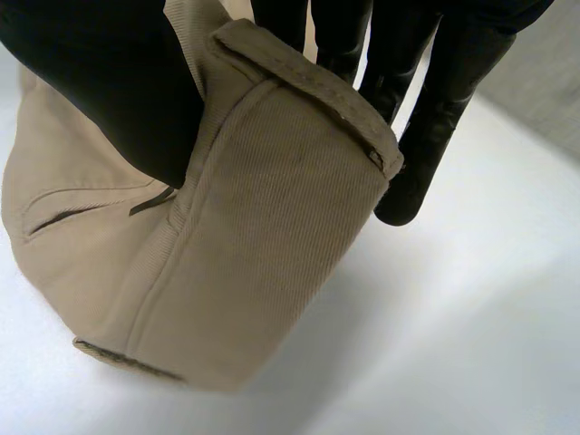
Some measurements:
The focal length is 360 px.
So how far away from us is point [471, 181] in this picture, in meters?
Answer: 0.369 meters
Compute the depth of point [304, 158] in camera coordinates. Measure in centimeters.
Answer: 8.8 centimeters
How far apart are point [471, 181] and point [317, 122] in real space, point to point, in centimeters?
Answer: 33.7 centimeters
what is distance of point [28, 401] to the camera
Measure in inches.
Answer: 5.2 inches
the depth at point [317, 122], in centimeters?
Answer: 8.7 centimeters
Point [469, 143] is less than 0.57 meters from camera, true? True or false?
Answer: true
